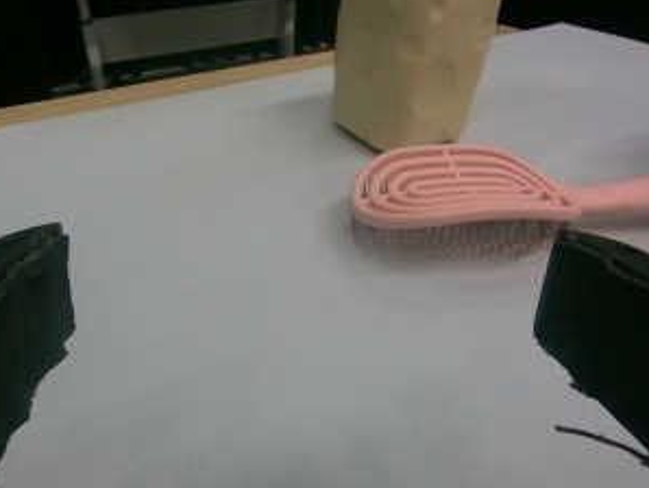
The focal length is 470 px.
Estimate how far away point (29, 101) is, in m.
1.652
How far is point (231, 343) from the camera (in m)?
0.208
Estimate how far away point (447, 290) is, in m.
0.233
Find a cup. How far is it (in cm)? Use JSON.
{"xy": [417, 9], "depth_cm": 27.5}
